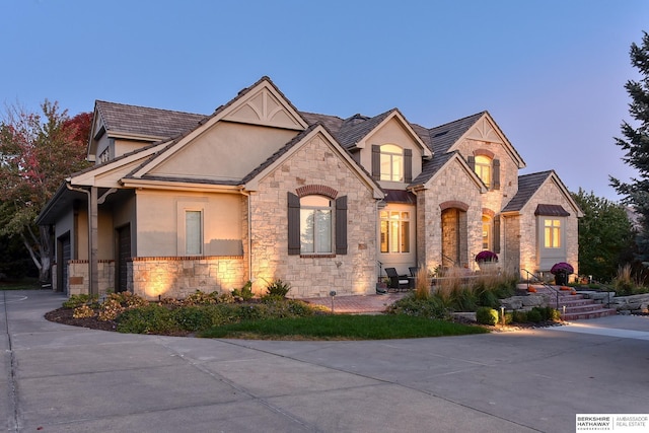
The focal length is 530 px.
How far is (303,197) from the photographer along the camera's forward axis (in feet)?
58.1

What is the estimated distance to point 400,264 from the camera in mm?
22922

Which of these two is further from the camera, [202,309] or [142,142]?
[142,142]

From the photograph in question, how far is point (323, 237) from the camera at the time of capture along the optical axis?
18094 millimetres

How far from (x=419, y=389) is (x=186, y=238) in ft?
38.0

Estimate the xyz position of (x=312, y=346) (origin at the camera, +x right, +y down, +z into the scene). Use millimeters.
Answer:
(-221, 2460, 9992)

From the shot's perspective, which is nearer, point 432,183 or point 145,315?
point 145,315

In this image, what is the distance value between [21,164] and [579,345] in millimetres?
28477

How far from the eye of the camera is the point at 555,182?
87.3ft

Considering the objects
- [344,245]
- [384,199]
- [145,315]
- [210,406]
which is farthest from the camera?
[384,199]

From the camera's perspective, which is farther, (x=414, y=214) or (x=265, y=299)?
(x=414, y=214)

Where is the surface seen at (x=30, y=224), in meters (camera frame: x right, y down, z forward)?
(-17.11, 0.47, 30.73)

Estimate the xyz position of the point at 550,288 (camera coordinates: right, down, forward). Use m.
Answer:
(8.02, 2.56, 18.73)

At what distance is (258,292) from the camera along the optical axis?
16609mm

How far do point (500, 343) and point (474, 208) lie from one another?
13890 mm

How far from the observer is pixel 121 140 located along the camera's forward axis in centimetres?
1845

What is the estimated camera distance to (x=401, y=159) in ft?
76.9

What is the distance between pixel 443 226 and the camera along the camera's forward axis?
25.0 m

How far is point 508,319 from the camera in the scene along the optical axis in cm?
1374

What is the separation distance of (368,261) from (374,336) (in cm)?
770

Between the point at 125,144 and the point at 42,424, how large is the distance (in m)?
14.8

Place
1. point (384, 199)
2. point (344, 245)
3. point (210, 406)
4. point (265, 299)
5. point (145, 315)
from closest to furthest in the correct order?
point (210, 406) → point (145, 315) → point (265, 299) → point (344, 245) → point (384, 199)

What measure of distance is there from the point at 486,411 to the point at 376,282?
44.9 feet
